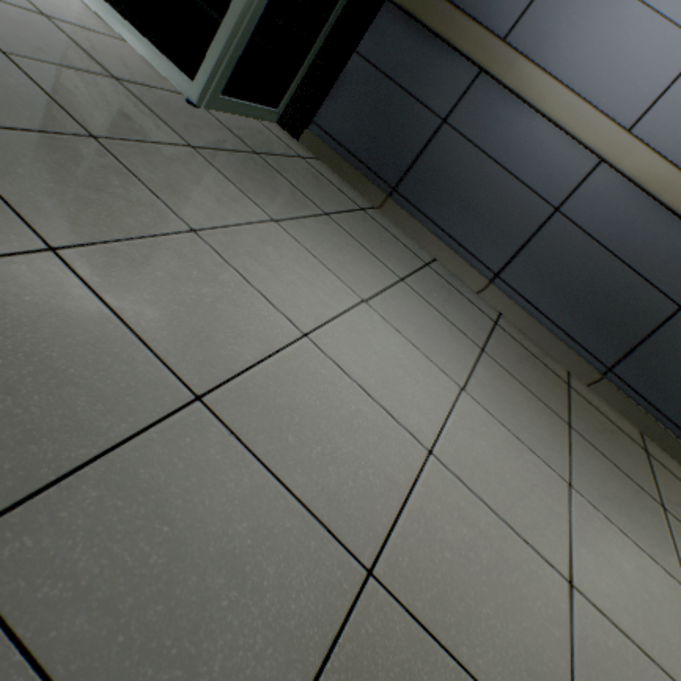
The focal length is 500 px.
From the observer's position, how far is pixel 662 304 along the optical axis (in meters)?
2.66

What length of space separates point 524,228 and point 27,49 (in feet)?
8.20

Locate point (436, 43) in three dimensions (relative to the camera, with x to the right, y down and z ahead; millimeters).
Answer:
(544, -1692, 2712)

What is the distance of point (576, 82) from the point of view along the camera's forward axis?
251 centimetres

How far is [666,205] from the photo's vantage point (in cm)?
247

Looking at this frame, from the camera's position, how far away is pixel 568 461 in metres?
2.00

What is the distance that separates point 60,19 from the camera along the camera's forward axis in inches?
90.0

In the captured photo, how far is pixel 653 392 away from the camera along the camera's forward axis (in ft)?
9.22

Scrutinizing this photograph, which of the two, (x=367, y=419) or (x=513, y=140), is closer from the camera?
(x=367, y=419)

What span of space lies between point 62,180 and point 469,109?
2.21 m

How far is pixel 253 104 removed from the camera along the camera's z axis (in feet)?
9.49

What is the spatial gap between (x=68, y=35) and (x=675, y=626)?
128 inches

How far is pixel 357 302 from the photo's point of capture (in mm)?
1931

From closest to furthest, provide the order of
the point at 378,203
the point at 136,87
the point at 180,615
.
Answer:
the point at 180,615, the point at 136,87, the point at 378,203

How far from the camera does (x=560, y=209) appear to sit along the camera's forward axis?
2.72 m

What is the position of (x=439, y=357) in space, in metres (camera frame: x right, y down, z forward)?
(0.39, 0.06, 2.00)

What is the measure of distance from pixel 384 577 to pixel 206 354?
2.05 ft

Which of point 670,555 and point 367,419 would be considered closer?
point 367,419

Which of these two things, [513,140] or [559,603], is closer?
[559,603]

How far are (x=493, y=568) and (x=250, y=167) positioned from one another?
1906mm

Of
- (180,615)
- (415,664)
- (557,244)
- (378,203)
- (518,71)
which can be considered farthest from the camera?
(378,203)

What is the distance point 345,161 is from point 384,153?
0.26m

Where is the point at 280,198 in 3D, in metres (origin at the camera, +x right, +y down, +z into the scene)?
(-0.27, -0.66, 2.26)
